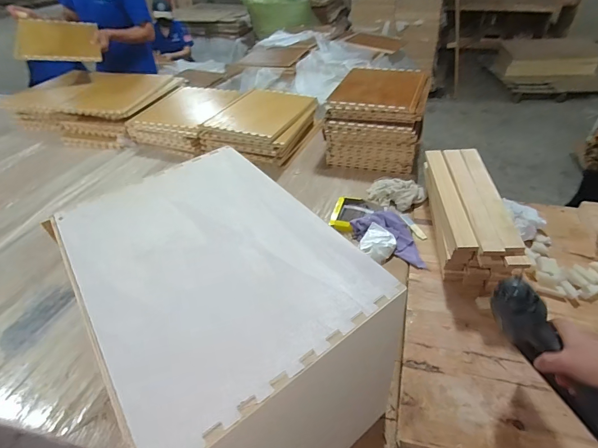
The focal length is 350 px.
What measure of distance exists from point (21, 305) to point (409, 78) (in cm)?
127.2

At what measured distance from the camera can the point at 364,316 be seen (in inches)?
12.76

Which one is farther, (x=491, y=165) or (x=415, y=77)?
(x=491, y=165)

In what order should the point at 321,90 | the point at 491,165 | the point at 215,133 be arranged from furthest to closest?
the point at 491,165 → the point at 321,90 → the point at 215,133

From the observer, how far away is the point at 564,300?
67.7cm

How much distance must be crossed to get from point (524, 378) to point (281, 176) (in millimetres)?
822

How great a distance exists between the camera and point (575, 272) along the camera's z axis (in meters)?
0.705

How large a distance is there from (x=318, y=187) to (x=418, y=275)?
426mm

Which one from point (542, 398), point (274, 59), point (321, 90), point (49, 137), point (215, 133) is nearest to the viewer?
point (542, 398)

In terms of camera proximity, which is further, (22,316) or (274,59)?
(274,59)

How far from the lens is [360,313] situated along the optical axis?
1.069ft

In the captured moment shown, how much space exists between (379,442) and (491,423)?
0.607ft

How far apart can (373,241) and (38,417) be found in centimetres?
70.7

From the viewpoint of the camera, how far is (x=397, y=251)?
819mm

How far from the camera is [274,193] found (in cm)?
47.1

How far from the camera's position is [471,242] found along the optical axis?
64.2 cm

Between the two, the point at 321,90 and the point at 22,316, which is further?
the point at 321,90

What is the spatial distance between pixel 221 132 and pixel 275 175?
21.8 cm

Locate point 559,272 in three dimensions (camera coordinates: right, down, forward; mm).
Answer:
(564, 105, 693)

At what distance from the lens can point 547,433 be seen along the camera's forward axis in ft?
1.661

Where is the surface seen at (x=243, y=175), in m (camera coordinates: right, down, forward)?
(-0.077, -0.071, 0.510)

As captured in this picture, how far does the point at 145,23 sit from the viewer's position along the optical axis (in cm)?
169.3

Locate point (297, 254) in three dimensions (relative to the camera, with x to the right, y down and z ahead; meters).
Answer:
(0.000, 0.034, 0.388)
